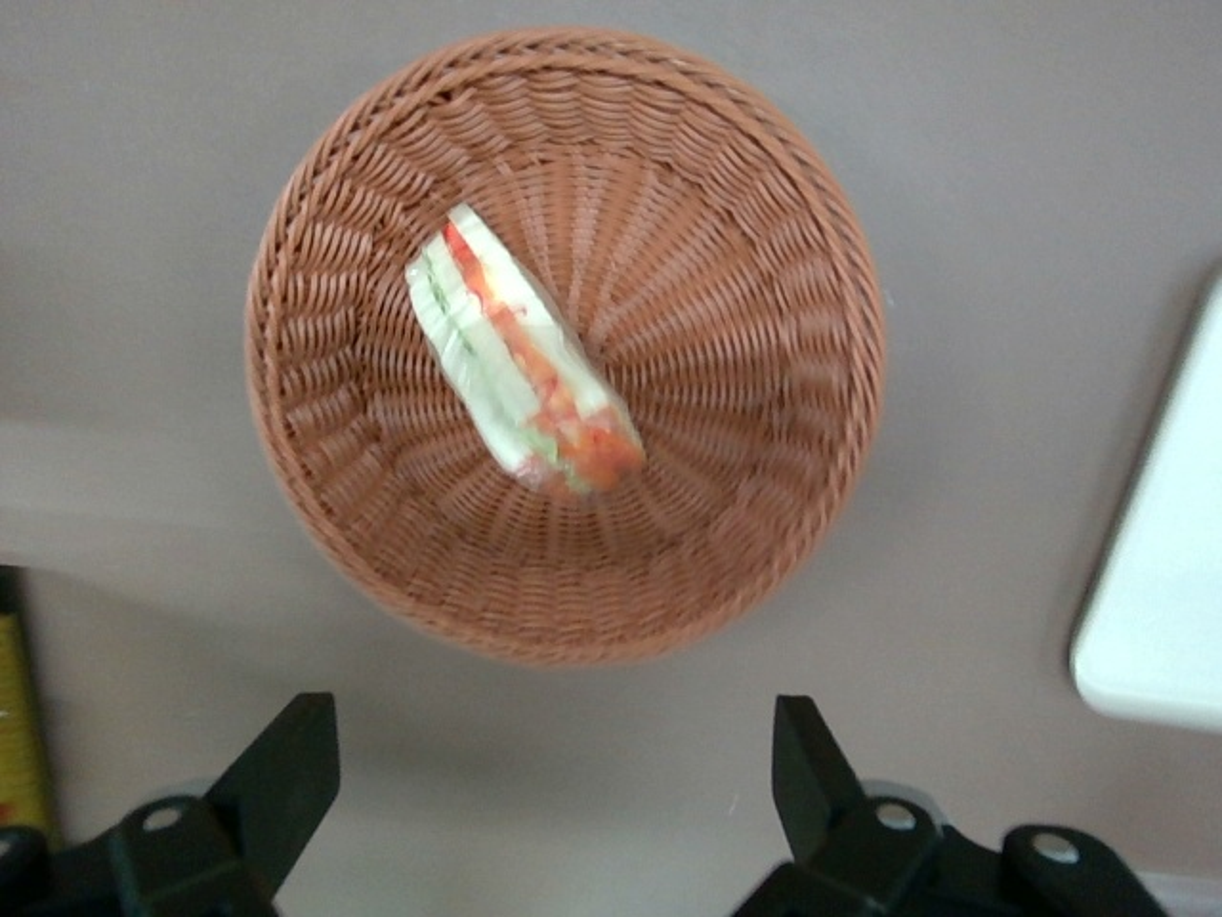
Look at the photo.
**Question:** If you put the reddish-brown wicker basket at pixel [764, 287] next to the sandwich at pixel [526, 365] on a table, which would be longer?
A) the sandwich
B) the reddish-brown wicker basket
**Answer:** B) the reddish-brown wicker basket

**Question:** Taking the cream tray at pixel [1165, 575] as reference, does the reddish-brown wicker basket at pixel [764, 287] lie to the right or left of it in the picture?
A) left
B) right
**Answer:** A) left

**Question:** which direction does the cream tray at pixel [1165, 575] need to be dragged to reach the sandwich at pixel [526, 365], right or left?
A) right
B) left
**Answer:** B) left

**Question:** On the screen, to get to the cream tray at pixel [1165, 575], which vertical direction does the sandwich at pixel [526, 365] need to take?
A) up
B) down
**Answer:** B) down

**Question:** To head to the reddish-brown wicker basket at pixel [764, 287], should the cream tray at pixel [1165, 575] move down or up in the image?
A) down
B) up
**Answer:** B) up

